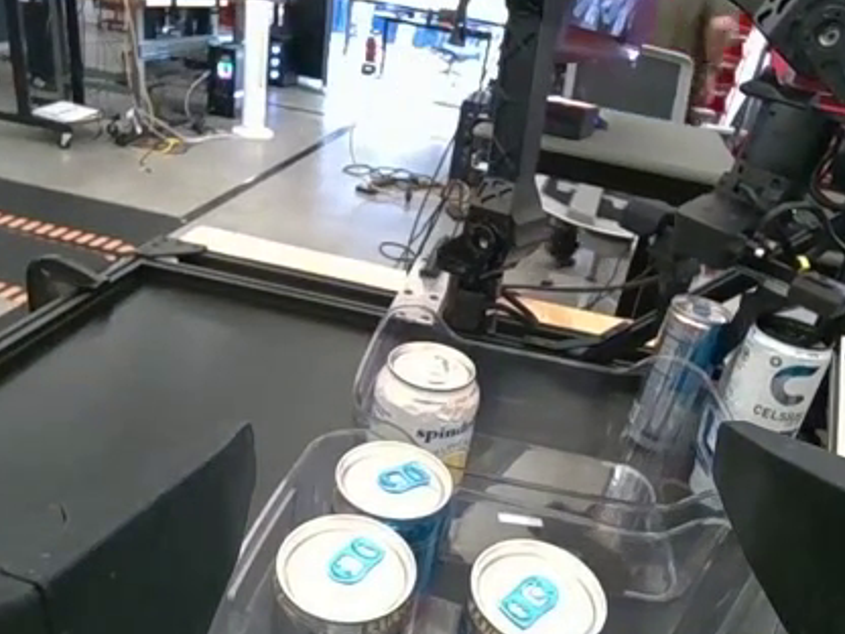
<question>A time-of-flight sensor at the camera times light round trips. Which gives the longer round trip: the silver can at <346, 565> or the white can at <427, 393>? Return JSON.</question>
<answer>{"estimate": "the white can"}</answer>
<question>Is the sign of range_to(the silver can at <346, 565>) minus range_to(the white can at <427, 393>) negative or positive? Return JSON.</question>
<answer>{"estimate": "negative"}</answer>
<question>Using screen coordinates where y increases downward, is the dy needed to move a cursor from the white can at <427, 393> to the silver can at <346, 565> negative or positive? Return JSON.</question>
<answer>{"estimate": "positive"}</answer>
